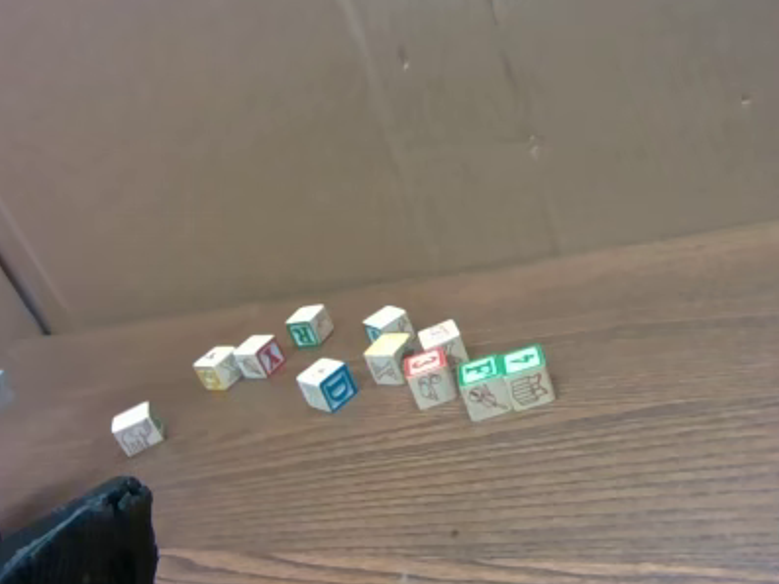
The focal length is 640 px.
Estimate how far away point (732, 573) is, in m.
0.281
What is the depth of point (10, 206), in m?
0.895
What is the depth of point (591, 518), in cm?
33.4
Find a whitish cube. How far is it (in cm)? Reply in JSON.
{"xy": [326, 383], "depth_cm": 50.3}
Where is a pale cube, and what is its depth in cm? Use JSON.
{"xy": [426, 369], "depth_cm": 46.5}
